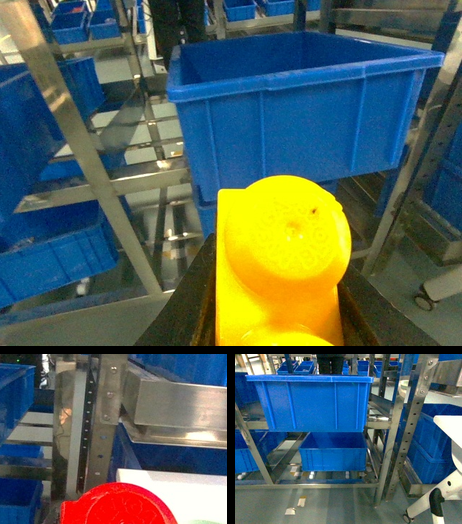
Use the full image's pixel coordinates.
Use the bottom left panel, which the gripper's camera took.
Q1. camera to the spot at <92, 437> distance pls
(in centimetres) Return JSON.
A1. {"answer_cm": 63.7}

Q2. Let me know whether the spot at <82, 504> is farther from the camera than 3 cm. Return JSON.
A2. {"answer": true}

Q3. From where this photo was taken, how far away is the spot at <68, 443>? (in centimetres) Return JSON.
A3. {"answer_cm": 60.3}

Q4. Need to know the nearer one: the spot at <96, 448> or the spot at <125, 373>. Return JSON.
A4. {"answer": "spot at <125, 373>"}

Q5. Next, the distance between the spot at <96, 448> and the spot at <69, 417>. (in centimetres) Return JSON.
A5. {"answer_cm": 11.9}

